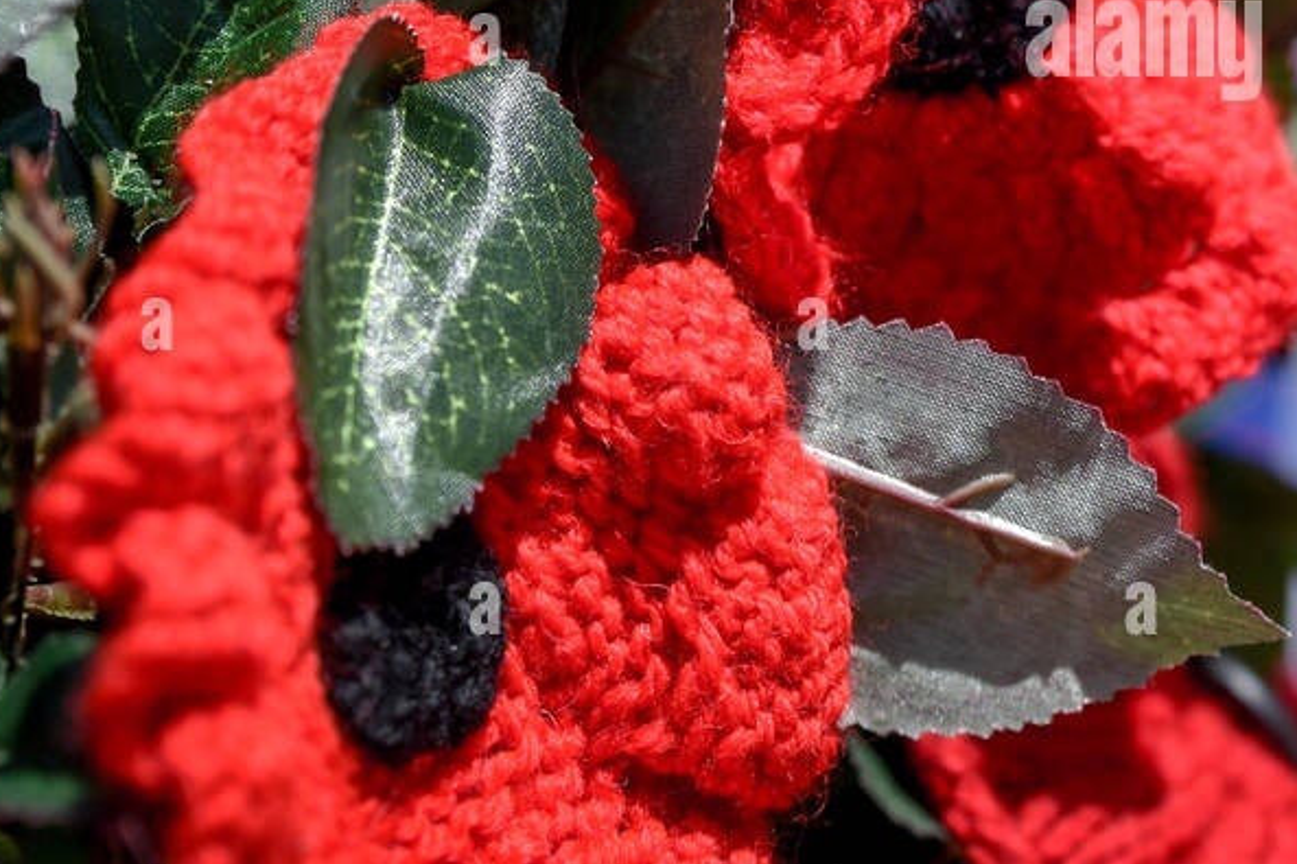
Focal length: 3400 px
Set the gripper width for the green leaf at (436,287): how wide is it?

27 millimeters.

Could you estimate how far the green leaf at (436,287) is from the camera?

318 millimeters.

